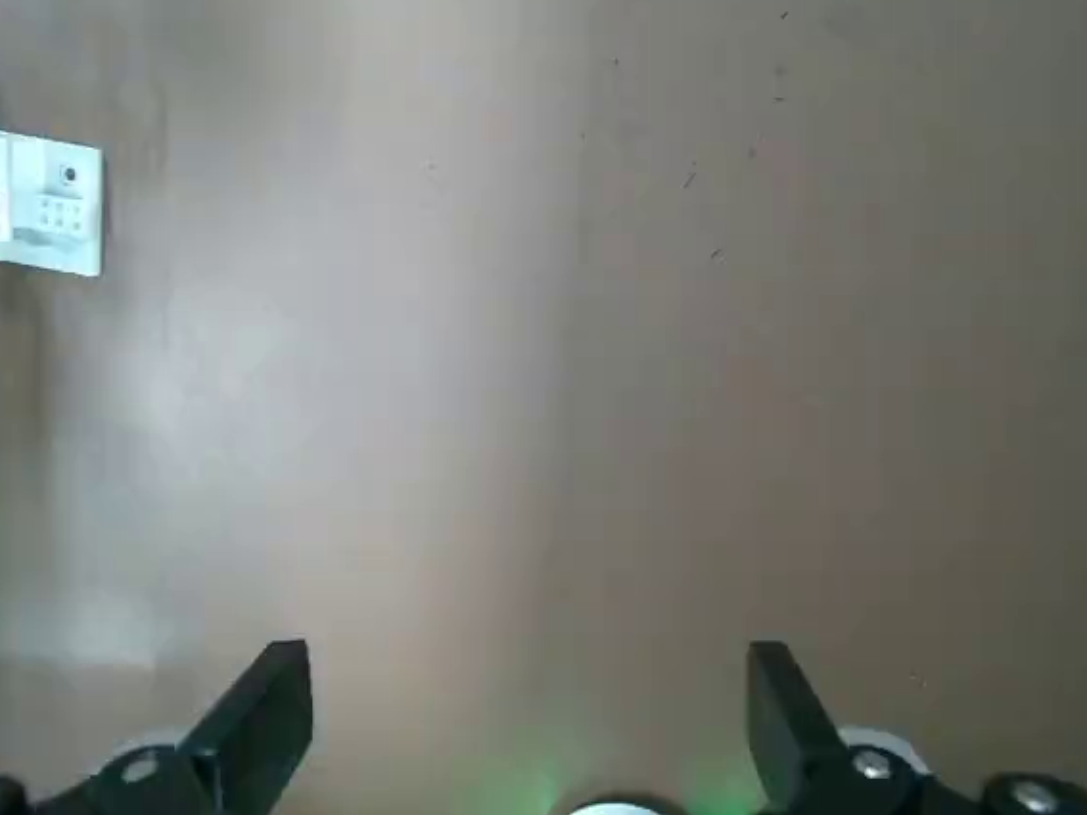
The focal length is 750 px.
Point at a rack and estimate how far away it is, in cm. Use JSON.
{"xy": [31, 202], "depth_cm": 56.1}
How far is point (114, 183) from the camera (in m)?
0.570
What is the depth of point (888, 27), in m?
0.515
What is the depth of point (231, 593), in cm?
64.6
